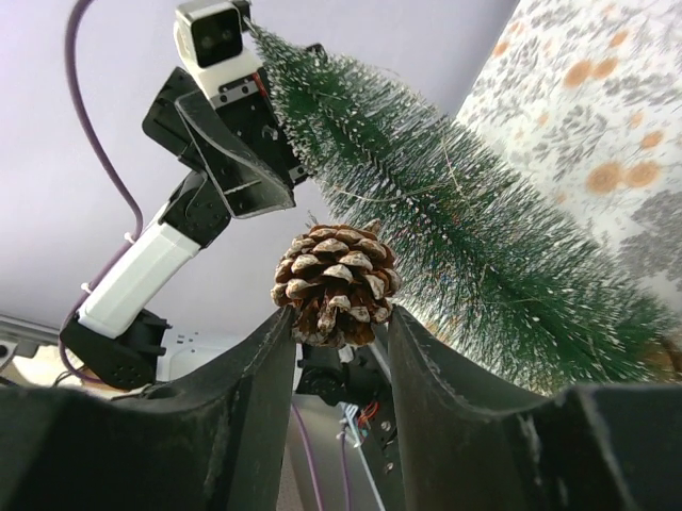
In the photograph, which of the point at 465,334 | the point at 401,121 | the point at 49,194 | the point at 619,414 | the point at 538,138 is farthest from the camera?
the point at 49,194

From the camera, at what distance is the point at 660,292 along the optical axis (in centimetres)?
36.5

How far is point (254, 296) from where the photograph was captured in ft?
2.989

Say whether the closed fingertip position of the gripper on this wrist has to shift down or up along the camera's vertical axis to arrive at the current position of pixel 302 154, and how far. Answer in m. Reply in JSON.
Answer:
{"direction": "up", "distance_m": 0.080}

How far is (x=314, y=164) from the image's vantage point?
9.35 inches

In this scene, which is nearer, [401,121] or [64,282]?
[401,121]

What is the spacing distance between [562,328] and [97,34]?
2.539 feet

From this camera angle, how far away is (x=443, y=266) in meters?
0.262

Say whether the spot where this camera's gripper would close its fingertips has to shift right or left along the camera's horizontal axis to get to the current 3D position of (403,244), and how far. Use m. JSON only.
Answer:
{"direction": "right", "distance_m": 0.037}

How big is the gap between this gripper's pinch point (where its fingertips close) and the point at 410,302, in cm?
13.7

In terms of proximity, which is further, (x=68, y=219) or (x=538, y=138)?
(x=68, y=219)

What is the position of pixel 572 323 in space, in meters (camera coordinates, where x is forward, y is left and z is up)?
(0.245, -0.135, -0.037)

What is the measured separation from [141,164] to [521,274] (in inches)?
27.69

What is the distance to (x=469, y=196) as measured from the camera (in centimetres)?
24.1

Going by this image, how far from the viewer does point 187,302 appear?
0.873 meters

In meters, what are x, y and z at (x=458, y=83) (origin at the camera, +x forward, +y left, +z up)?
(0.847, -0.232, 0.360)

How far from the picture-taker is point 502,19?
819 millimetres

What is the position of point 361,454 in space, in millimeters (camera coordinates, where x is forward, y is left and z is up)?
(650, -26, -304)

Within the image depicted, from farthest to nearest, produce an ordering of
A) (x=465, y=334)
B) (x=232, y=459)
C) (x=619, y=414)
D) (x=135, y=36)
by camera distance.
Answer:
(x=135, y=36), (x=465, y=334), (x=232, y=459), (x=619, y=414)

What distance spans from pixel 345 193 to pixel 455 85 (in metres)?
0.724

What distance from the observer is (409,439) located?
3.85 inches

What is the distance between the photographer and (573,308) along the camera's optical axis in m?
0.245

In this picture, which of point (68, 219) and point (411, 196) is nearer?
point (411, 196)

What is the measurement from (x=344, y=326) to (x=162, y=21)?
737mm

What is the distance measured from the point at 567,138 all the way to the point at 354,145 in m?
0.408

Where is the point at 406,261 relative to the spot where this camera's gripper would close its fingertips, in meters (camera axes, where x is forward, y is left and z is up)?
(0.110, -0.040, 0.019)

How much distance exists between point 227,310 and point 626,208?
74.4cm
